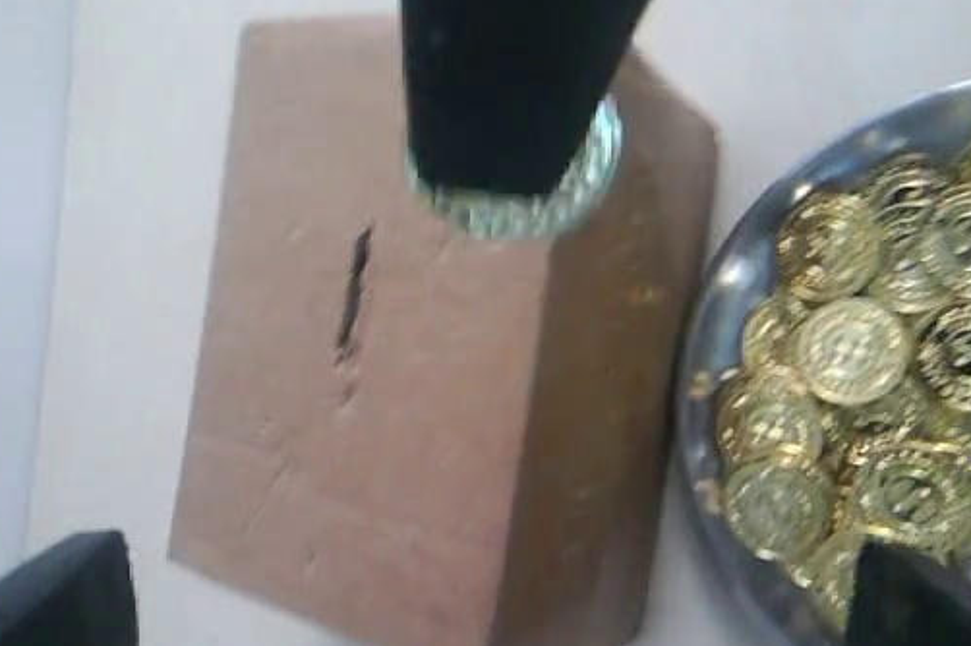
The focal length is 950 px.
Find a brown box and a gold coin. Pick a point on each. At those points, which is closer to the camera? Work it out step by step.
Brown box: at (430, 428), depth ≈ 27.3 cm
Gold coin: at (852, 347), depth ≈ 30.5 cm
Compare the depths: 27.3 < 30.5
Answer: brown box
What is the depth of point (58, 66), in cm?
55.8
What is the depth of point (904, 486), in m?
0.29
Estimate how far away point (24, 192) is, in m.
0.55
